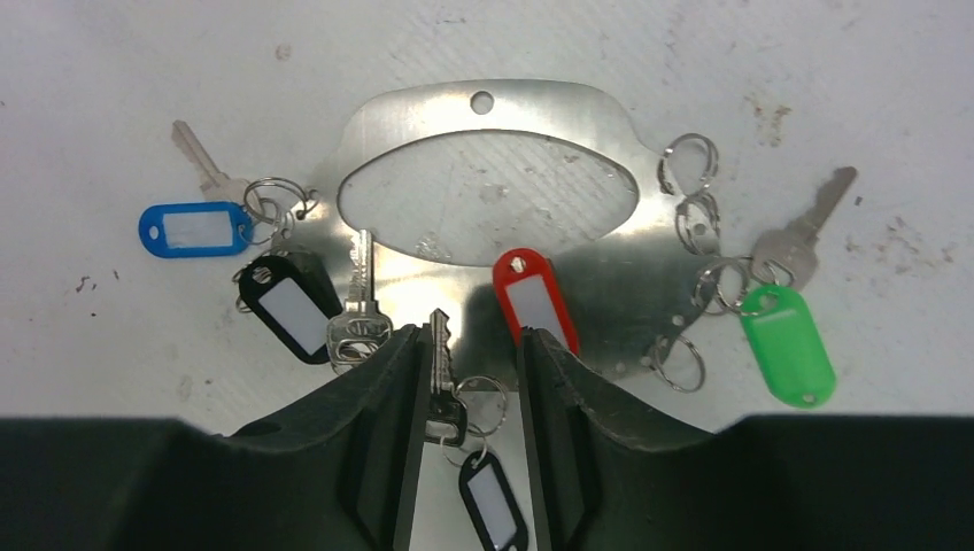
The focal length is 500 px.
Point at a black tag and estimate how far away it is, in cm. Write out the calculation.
Location: (485, 487)
Opposite edges: (470, 513), (512, 496)
Size in pixels = √((512 − 470)² + (513 − 496)²) = 45 px
Real size ≈ 1.8 cm
Depth = focal length × real size ÷ size in pixels = 500 × 1.8 ÷ 45 = 20.0 cm
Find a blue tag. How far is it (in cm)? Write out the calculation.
Location: (187, 230)
Opposite edges: (194, 203), (197, 256)
Size in pixels = √((197 − 194)² + (256 − 203)²) = 53 px
Real size ≈ 2.1 cm
Depth = focal length × real size ÷ size in pixels = 500 × 2.1 ÷ 53 = 19.8 cm
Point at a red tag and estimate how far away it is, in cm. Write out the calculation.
Location: (525, 286)
Opposite edges: (505, 316), (560, 296)
Size in pixels = √((560 − 505)² + (316 − 296)²) = 59 px
Real size ≈ 2.2 cm
Depth = focal length × real size ÷ size in pixels = 500 × 2.2 ÷ 59 = 18.6 cm
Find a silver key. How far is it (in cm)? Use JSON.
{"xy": [786, 246], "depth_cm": 18.7}
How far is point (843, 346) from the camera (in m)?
0.189
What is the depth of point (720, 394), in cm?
19.4
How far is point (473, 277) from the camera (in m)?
0.197
